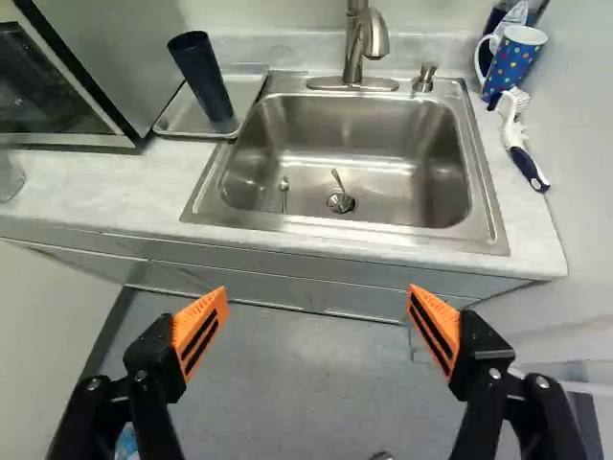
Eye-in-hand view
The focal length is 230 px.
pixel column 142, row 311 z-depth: 126.3 cm
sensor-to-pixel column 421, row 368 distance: 109.5 cm
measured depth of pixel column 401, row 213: 70.1 cm
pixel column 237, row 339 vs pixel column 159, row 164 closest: Pixel column 159, row 164
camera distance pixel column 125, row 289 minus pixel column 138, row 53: 81.0 cm
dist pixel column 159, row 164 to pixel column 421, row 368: 131.2 cm
